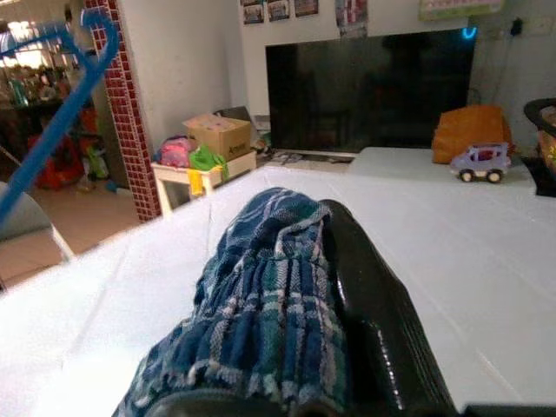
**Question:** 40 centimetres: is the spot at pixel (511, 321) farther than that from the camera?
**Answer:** Nope

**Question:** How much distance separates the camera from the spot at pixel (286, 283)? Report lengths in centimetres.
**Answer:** The depth is 6.7 centimetres.

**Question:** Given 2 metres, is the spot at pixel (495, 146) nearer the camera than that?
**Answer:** Yep

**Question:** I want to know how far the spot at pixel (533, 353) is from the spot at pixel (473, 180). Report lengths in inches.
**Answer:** Roughly 46.5 inches in a straight line.

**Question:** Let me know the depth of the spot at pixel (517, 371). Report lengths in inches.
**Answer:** Roughly 10.1 inches.

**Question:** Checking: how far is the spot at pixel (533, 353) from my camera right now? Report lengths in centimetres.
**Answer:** That's 27.0 centimetres.

